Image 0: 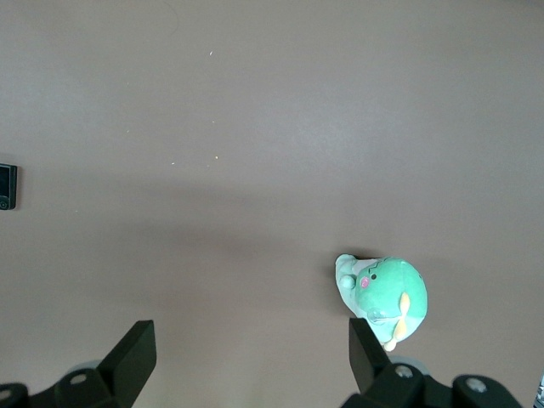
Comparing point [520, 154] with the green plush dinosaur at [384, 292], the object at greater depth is point [520, 154].
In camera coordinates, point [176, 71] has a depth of 22.6 in.
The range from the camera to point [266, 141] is 23.2 in.
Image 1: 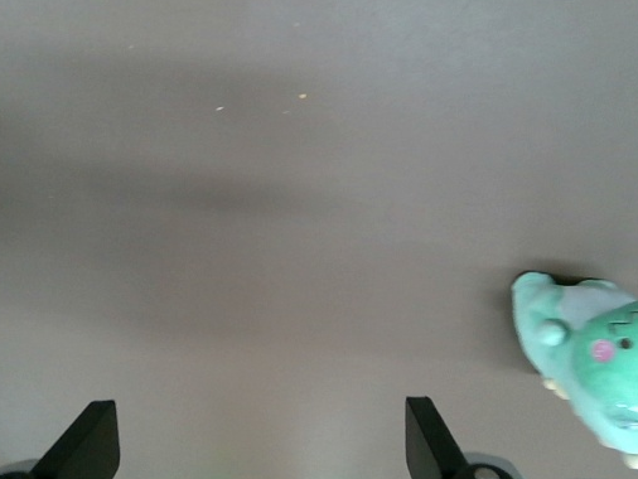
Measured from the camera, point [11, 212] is 19.9 in away.
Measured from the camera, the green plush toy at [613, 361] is 15.0 in away.
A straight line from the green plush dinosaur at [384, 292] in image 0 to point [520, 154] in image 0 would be 15.1 in long.
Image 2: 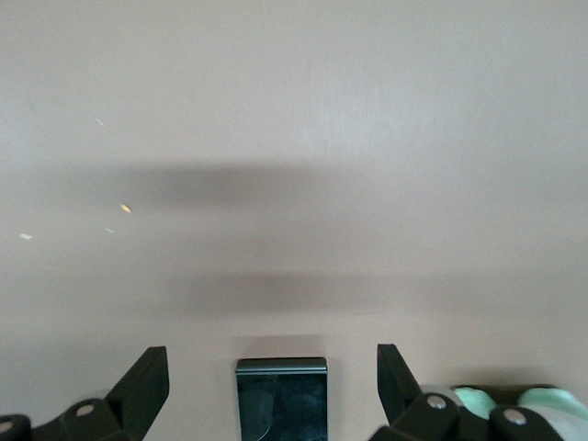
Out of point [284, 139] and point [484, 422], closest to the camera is point [484, 422].
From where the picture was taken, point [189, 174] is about 9.9 in away.
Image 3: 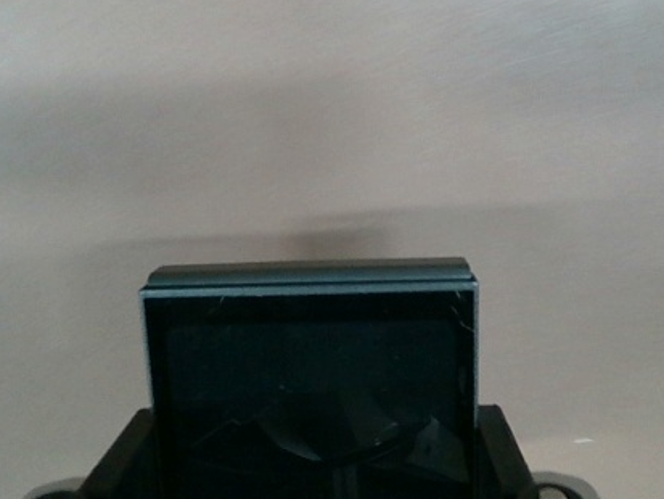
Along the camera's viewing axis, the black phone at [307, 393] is 5.3 in out.
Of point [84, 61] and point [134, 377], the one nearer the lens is point [84, 61].
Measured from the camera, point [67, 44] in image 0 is 22.4 in away.
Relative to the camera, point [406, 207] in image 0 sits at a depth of 23.8 in.
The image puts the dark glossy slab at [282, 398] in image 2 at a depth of 10.9 in.
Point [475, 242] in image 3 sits 7.6 in from the camera.
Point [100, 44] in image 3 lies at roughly 6.9 in from the camera.
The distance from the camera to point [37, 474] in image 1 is 4.4 in.
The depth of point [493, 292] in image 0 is 24.7 in.
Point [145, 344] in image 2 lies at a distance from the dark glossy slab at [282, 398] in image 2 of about 4.6 in.
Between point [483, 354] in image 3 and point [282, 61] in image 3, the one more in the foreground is point [282, 61] in image 3.
